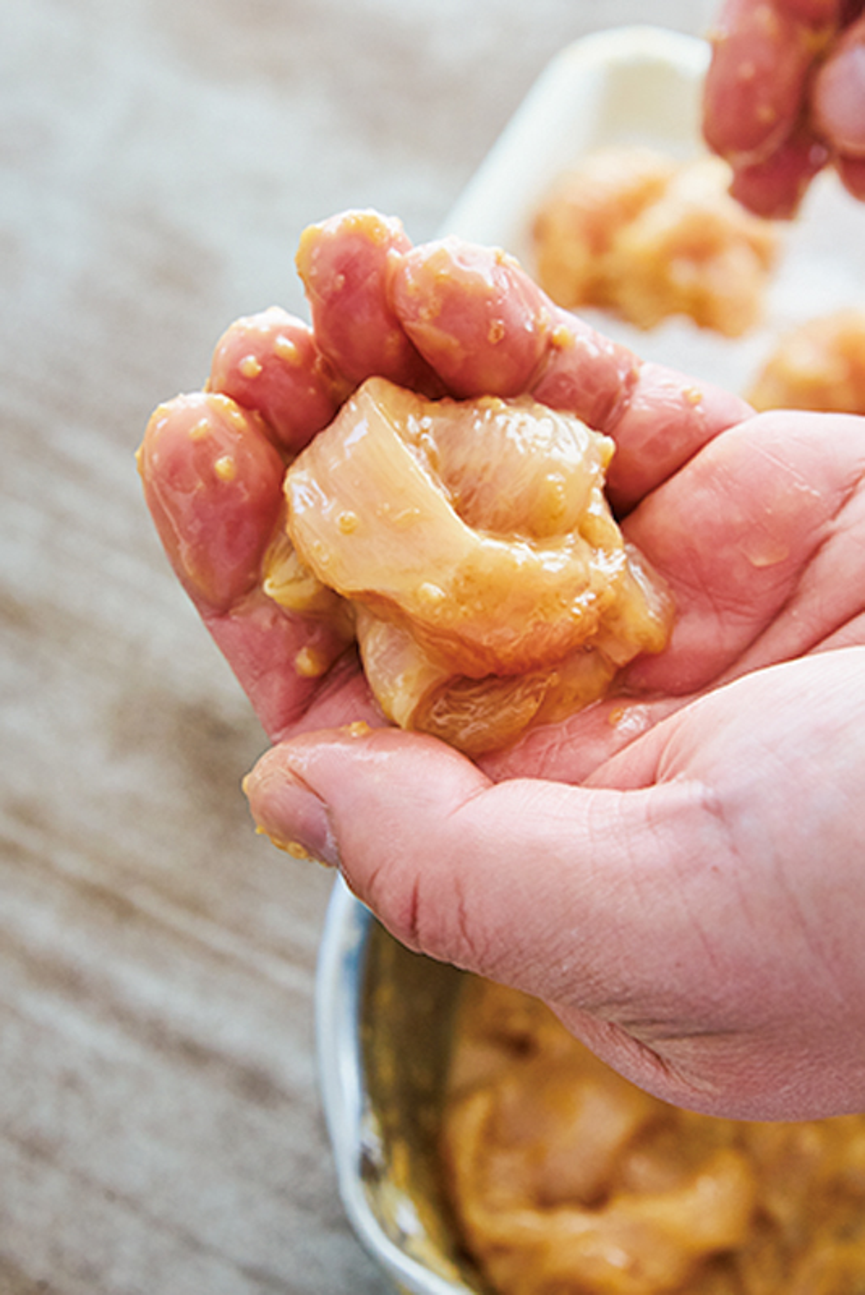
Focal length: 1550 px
Measured from the camera, the closer of pixel (823, 815) and pixel (724, 470) is pixel (823, 815).
The z-distance from the camera to the raw chicken piece at (468, 559) is 24.8cm.
The segment joining pixel (682, 476) and the raw chicken piece at (468, 559) has a length of 5.6cm.
The vector from pixel (724, 470) to pixel (472, 546) has a length of 5.7cm.
The camera is separated from pixel (682, 476) by 28.3cm.
Along the camera's viewing axis, pixel (472, 546) is 24.9cm out.
